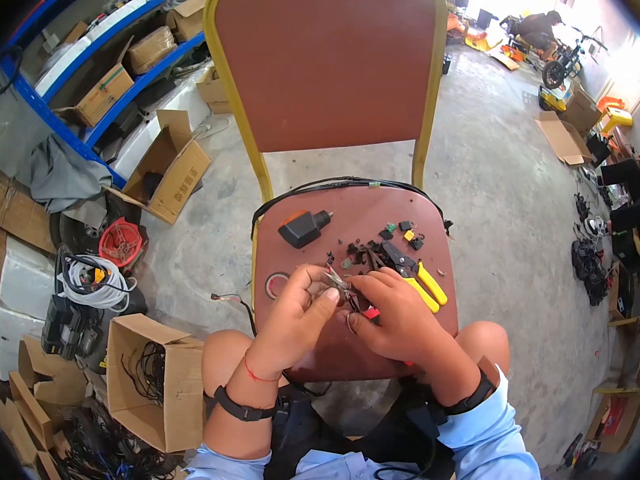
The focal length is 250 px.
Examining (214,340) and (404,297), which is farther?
(214,340)

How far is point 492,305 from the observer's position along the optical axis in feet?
2.59

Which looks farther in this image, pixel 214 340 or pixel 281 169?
pixel 281 169

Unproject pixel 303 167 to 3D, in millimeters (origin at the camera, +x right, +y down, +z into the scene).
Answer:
(-75, -323, 1066)

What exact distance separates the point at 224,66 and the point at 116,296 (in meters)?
0.84

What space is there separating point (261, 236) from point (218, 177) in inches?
30.76

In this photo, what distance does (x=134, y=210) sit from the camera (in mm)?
1017

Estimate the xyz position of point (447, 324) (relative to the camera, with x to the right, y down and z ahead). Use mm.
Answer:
(232, 153, 387)

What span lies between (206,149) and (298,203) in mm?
957

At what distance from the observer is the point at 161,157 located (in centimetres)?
102.4

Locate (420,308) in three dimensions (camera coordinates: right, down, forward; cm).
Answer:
(11.3, 7.7, 25.4)

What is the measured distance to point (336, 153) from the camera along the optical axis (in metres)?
1.08

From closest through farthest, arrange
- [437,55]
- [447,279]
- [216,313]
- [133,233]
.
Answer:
[437,55]
[447,279]
[216,313]
[133,233]

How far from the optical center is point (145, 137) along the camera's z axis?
976 millimetres

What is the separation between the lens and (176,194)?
0.99 meters

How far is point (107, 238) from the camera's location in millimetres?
855

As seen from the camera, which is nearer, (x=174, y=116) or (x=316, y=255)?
(x=316, y=255)

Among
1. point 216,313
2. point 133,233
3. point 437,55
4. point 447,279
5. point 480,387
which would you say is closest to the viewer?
point 480,387

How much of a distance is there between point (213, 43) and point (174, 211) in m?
0.92

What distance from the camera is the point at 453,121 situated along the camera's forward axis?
3.546 feet

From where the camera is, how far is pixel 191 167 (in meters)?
1.02

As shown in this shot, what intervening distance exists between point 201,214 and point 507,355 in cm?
117.6

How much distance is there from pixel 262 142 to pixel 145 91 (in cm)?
108.9
